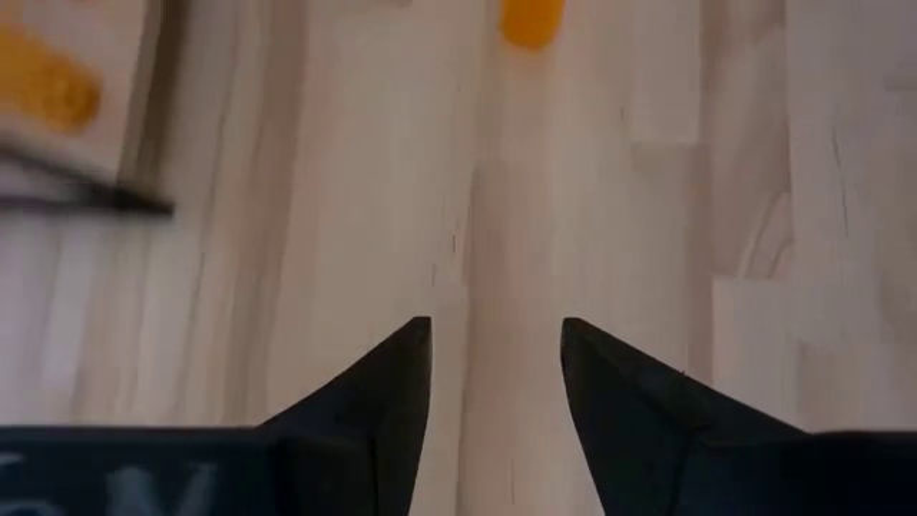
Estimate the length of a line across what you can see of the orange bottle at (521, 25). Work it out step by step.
Real size ≈ 3.6 cm
Edges: (500, 25), (559, 25)
Size in pixels = 559 - 500 = 59 px
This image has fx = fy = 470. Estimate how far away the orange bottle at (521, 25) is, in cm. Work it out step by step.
Depth = focal length · real size / size in pixels = 470 · 3.6 / 59 = 28.7 cm
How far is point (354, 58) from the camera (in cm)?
29.4
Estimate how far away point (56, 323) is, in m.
0.280
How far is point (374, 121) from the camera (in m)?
0.287
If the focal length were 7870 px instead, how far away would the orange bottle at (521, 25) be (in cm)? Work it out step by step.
Depth = focal length · real size / size in pixels = 7870 · 3.6 / 59 = 480.2 cm
